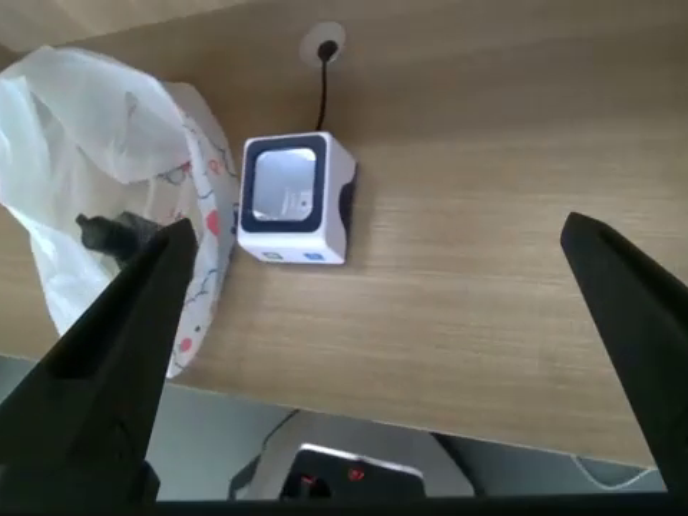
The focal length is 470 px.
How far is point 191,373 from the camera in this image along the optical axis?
1.606 feet

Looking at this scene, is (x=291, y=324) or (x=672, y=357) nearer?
(x=672, y=357)

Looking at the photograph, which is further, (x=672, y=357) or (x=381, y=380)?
(x=381, y=380)

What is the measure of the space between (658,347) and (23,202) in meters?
0.523

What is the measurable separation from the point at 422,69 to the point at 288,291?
265 mm

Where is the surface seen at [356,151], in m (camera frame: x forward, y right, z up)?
(0.485, 0.013, 0.111)

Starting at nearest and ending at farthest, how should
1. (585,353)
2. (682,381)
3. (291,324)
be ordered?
1. (682,381)
2. (585,353)
3. (291,324)

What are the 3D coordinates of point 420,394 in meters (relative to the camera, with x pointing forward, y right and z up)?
(0.404, 0.066, -0.117)

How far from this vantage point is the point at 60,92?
1.616ft

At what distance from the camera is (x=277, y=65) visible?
55.2 centimetres

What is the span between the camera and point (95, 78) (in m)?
0.506

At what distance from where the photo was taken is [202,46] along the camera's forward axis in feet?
1.991

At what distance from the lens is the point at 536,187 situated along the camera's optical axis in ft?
1.350

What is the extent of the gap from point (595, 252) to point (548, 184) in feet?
1.092

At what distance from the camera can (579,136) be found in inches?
16.07

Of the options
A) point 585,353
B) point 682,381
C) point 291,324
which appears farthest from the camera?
point 291,324

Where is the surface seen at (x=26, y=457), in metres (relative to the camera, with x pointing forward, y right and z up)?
(0.062, -0.042, -0.027)

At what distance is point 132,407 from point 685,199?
424 millimetres

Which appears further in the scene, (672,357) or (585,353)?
(585,353)

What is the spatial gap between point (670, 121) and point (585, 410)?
0.807ft

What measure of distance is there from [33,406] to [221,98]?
0.557 metres

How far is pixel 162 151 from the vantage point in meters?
0.563

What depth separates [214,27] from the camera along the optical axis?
60.8 centimetres
